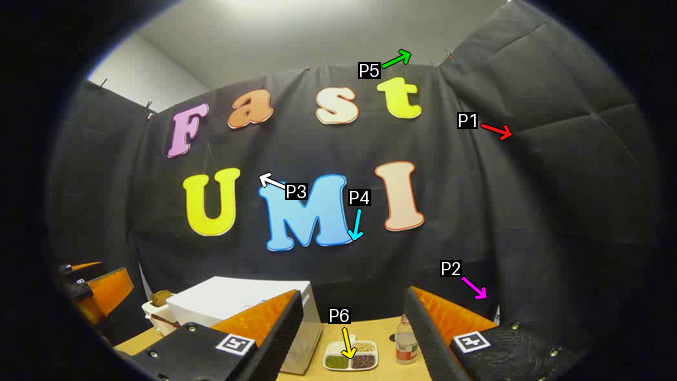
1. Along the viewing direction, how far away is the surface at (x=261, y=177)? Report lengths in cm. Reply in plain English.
Looks like 79.9 centimetres.
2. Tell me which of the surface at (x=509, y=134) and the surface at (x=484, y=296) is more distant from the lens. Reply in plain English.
The surface at (x=484, y=296) is further away.
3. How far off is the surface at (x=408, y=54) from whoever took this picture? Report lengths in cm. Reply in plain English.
About 90.1 centimetres from the camera.
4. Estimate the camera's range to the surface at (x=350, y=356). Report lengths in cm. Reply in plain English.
Maybe 40.3 centimetres.
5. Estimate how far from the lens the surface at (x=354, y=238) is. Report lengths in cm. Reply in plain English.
Approximately 75.1 centimetres.
